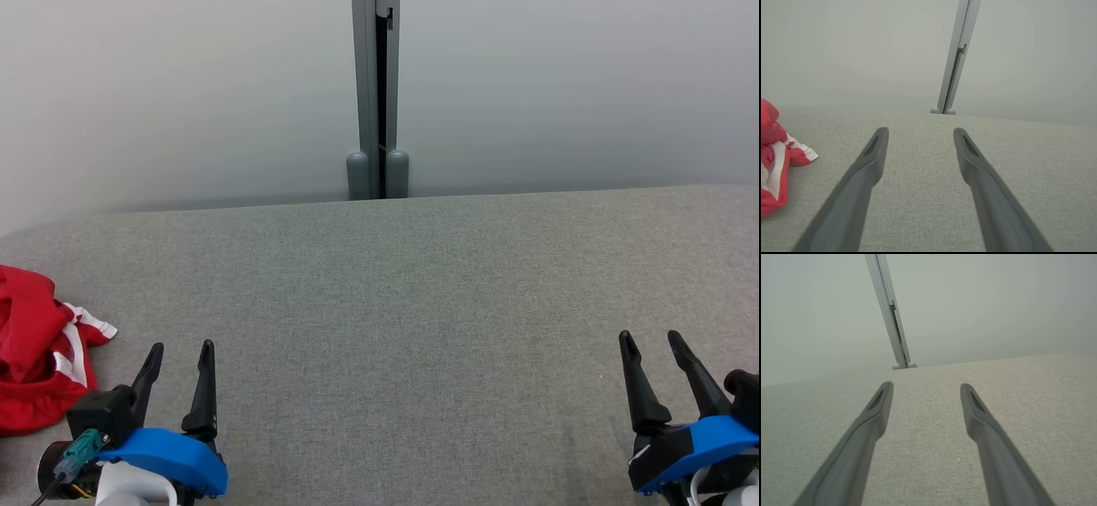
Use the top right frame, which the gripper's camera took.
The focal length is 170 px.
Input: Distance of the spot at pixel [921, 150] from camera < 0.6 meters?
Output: Yes
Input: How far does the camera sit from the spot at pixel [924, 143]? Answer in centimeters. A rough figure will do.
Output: Maybe 31 centimeters.
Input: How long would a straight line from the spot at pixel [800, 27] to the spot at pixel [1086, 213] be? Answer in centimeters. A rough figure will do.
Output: Looks like 81 centimeters.
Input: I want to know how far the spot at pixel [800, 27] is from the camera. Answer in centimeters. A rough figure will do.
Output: Roughly 51 centimeters.
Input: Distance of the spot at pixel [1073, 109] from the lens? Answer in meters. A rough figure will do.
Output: Its depth is about 0.80 meters.
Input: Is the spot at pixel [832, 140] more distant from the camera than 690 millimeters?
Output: No
